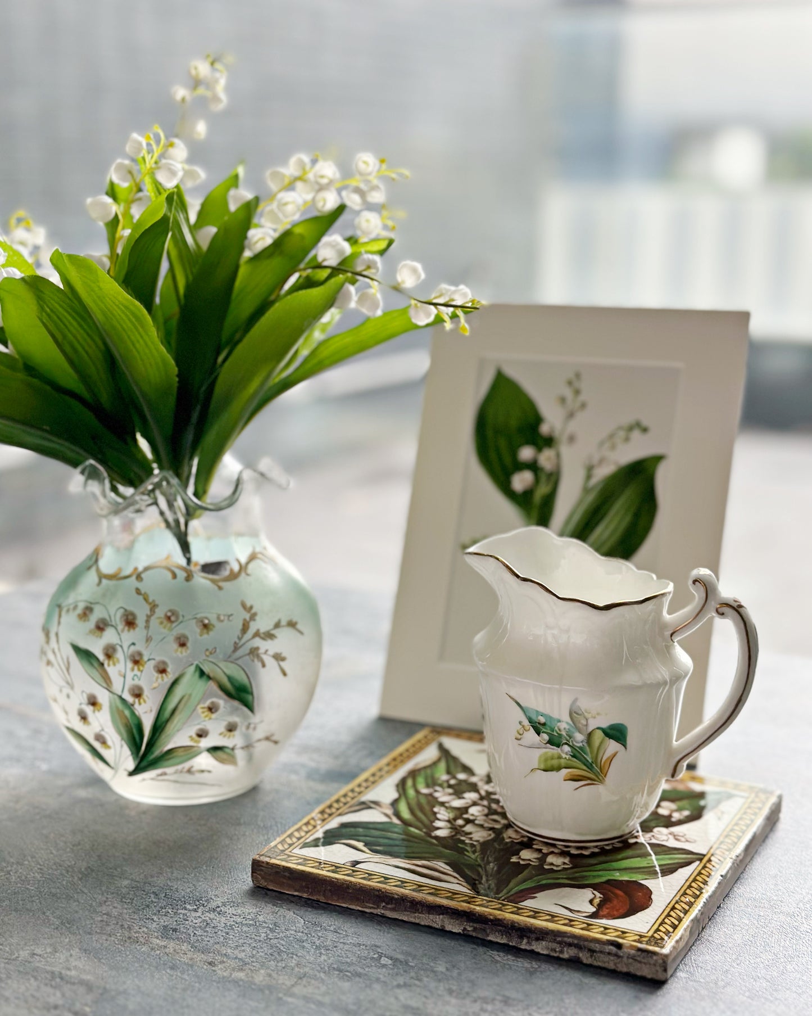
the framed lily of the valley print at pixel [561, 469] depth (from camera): 84.5 cm
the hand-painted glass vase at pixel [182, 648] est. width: 11.5 cm
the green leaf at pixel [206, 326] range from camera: 71.3 cm
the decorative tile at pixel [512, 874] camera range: 67.0 cm
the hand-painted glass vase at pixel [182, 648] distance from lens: 70.9 cm
